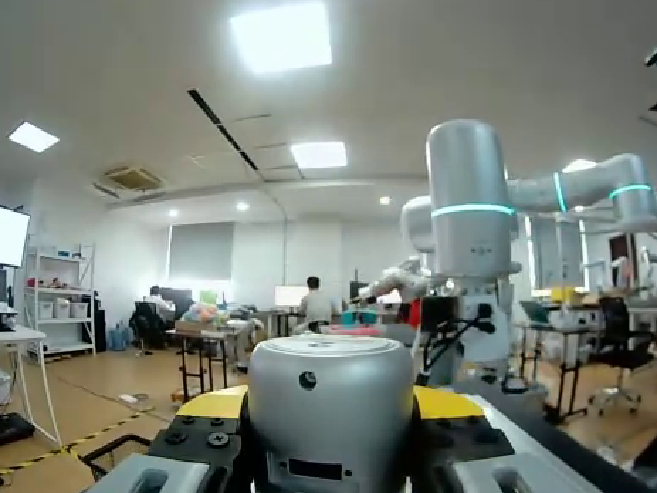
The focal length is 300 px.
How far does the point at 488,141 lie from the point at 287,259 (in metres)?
4.779

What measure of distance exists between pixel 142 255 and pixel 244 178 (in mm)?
2851

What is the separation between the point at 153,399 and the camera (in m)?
2.214

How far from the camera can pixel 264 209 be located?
16.198 feet

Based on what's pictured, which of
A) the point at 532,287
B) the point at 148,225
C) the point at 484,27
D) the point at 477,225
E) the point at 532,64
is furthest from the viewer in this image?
the point at 148,225

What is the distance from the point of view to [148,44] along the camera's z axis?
1433 millimetres

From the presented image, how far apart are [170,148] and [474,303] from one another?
3.487 metres

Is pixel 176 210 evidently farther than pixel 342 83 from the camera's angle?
Yes

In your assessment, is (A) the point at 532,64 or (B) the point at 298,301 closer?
(A) the point at 532,64

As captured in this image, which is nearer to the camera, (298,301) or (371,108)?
(371,108)

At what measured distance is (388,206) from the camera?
195.99 inches

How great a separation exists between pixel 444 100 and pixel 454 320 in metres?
2.609

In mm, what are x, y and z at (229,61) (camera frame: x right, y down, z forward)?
(-728, -1354, 1812)

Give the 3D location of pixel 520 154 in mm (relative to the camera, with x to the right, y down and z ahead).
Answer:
(2372, -1184, 3075)

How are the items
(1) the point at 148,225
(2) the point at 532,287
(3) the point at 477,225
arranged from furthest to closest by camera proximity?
(1) the point at 148,225, (2) the point at 532,287, (3) the point at 477,225

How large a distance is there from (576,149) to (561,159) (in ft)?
1.163

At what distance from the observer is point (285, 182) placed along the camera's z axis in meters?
4.119

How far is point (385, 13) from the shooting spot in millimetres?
1432

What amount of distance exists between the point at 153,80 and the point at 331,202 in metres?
3.334

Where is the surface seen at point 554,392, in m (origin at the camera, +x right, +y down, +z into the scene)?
(2.023, 1.288, 1.888)

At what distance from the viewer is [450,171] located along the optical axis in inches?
12.31

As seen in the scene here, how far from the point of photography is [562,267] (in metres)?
3.627

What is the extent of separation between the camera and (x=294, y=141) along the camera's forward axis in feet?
10.237
